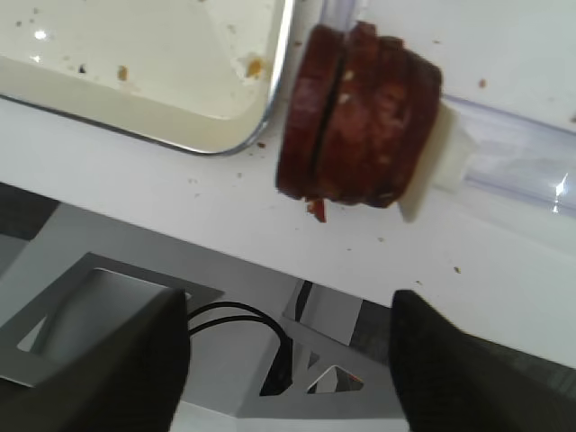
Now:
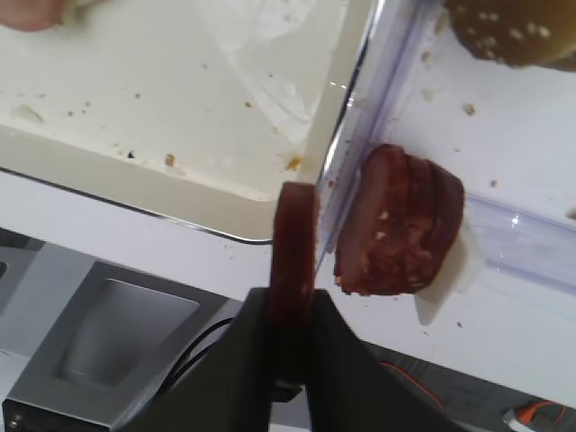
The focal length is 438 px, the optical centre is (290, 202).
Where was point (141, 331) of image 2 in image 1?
hidden
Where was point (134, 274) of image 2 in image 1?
[125, 264]
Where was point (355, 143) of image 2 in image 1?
hidden
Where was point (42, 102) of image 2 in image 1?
out of view
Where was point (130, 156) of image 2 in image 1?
[81, 70]
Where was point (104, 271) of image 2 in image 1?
[94, 260]
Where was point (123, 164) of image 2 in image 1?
[75, 80]
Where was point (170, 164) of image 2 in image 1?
[123, 78]
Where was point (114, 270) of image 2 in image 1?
[105, 260]
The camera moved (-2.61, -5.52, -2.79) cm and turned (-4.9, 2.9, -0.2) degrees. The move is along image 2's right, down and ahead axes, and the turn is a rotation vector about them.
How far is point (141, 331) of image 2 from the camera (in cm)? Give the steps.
Same point in image 1: hidden, so can't triangulate
Depth by eye ≈ 46.0 cm
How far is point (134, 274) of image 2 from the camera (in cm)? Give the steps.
Same point in image 1: (125, 264)
Lens distortion: small
Corrected for the turn = (125, 264) rotated by (4.9, -2.9, 0.2) degrees = (101, 226)
Disparity in y = 226 - 274 = -48 px
Pixels from centre = 226 - 202 = 24 px
Depth = (focal length * move down - pixels from centre * move ahead) / disparity = (438 * (-5.52) - 24 * (-2.79)) / (-48) = (-2417.76 - (-66.96)) / (-48) = -2350.8 / (-48) = 49.0 cm
